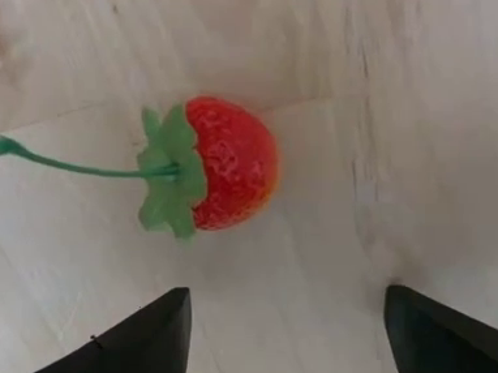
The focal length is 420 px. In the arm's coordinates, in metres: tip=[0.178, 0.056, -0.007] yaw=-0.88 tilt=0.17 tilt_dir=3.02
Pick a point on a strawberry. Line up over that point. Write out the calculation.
Strawberry: pixel (209, 162)
Going straight down, the gripper lands at: (288, 291)
Error right in the picture: about -0.017 m
Error up in the picture: about 0.040 m
Picture right, in the arm's axes = (cos(yaw), sin(yaw)) = (cos(-0.88), sin(-0.88)) = (0.637, -0.771)
Picture up, in the arm's axes = (-sin(yaw), cos(yaw)) = (0.771, 0.637)
Move = error right * picture right + error up * picture up = -0.017 * (0.637, -0.771) + 0.040 * (0.771, 0.637) = (0.020, 0.039) m
Target = tip + move = (0.178, 0.056) + (0.020, 0.039) = (0.198, 0.095) m
Length of the move = sqrt(0.020^2 + 0.039^2) = 0.044 m
Lined up already (within 0.02 m)? 0.044 >= 0.02, so no
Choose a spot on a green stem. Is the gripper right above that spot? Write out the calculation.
Green stem: pixel (0, 145)
Going straight down, the gripper lands at: (288, 291)
Error right in the picture: about -0.071 m
Error up in the picture: about 0.038 m
Picture right, in the arm's axes = (cos(yaw), sin(yaw)) = (cos(-0.88), sin(-0.88)) = (0.637, -0.771)
Picture up, in the arm's axes = (-sin(yaw), cos(yaw)) = (0.771, 0.637)
Move = error right * picture right + error up * picture up = -0.071 * (0.637, -0.771) + 0.038 * (0.771, 0.637) = (-0.016, 0.079) m
Target = tip + move = (0.178, 0.056) + (-0.016, 0.079) = (0.162, 0.135) m
Length of the move = sqrt((-0.016)^2 + 0.079^2) = 0.081 m
Lined up (within 0.02 m)? 0.081 >= 0.02, so no
